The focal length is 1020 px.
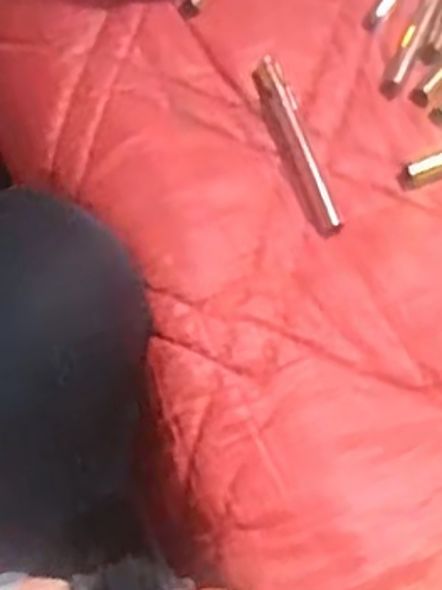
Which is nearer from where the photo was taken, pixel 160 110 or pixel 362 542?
pixel 362 542

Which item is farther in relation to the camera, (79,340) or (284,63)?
(284,63)

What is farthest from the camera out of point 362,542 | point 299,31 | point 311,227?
point 299,31

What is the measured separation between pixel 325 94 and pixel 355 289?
10.4cm

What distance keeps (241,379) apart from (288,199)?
9.0 centimetres

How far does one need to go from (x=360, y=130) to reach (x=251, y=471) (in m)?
0.171

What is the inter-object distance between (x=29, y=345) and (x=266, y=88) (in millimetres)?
164

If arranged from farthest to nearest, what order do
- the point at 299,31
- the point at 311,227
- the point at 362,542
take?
the point at 299,31
the point at 311,227
the point at 362,542

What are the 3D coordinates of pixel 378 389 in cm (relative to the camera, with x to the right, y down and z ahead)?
(6.2, 3.6, 41.3)

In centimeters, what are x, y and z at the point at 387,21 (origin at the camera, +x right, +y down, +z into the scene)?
(8.2, -13.4, 49.3)

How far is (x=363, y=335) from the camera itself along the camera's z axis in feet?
1.381

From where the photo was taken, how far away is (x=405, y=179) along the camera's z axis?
1.517 feet

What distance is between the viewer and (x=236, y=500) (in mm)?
388

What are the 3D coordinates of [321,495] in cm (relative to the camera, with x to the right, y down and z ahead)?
(3.7, 7.2, 38.8)

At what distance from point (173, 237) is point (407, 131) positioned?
0.126 meters

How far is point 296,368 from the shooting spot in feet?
1.349

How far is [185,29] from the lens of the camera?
481 millimetres

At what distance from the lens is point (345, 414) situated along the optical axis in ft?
1.327

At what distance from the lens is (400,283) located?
1.420 feet

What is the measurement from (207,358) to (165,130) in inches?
4.50

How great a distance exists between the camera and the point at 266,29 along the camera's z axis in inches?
19.03

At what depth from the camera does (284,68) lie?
47.5cm

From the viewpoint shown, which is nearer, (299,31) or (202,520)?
(202,520)
